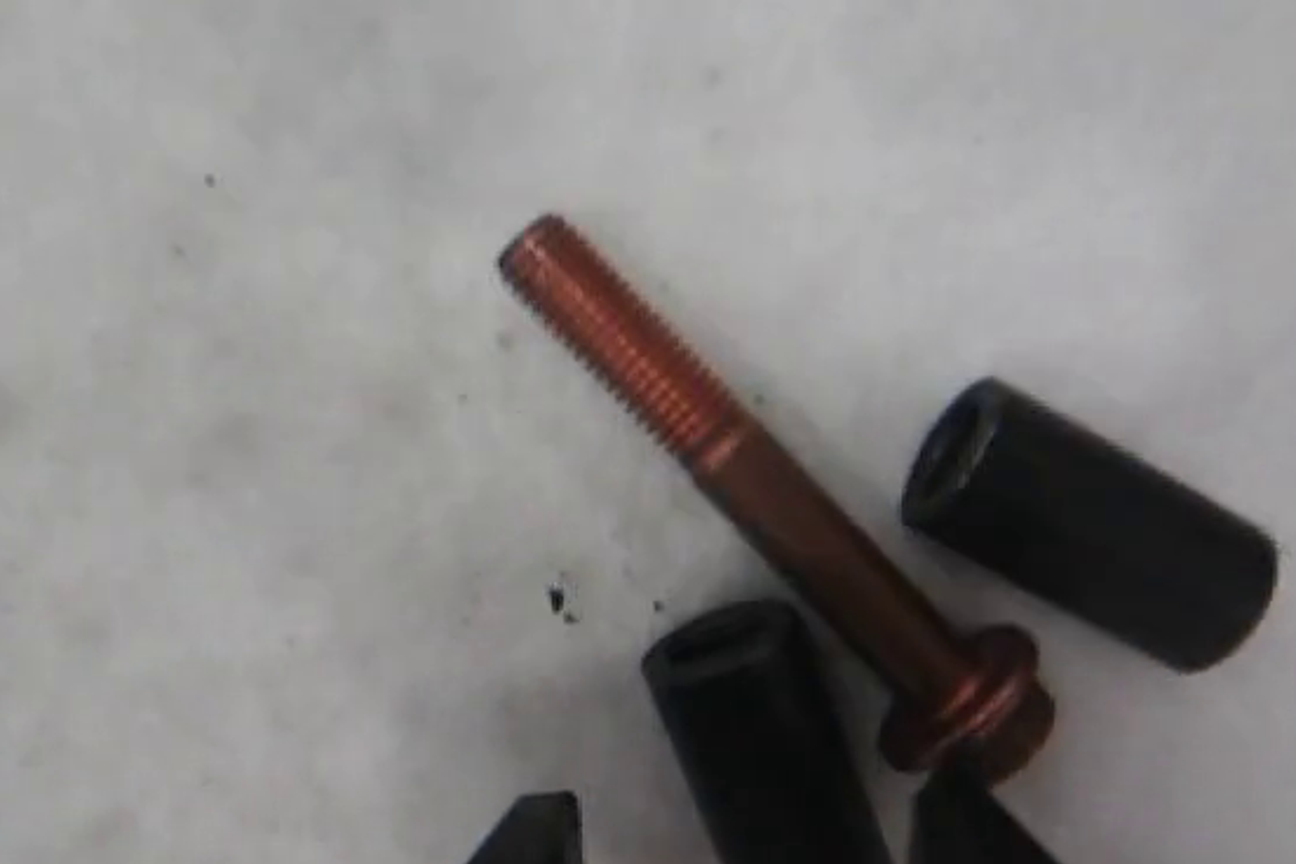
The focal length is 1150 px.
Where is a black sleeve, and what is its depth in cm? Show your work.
Position in the image: (764, 764)
Edges: (695, 807), (848, 745)
Apparent size = √((848 - 695)² + (807 - 745)²) = 165 px
Real size ≈ 1.6 cm
Distance = focal length · real size / apparent size = 1150 · 1.6 / 165 = 11.2 cm
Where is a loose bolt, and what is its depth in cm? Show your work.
Position in the image: (754, 503)
Edges: (542, 322), (1027, 759)
Apparent size = √((1027 - 542)² + (759 - 322)²) = 653 px
Real size ≈ 6.1 cm
Distance = focal length · real size / apparent size = 1150 · 6.1 / 653 = 10.7 cm
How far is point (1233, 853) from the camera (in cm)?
12.8
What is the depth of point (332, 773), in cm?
12.1
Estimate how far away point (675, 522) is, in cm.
11.3
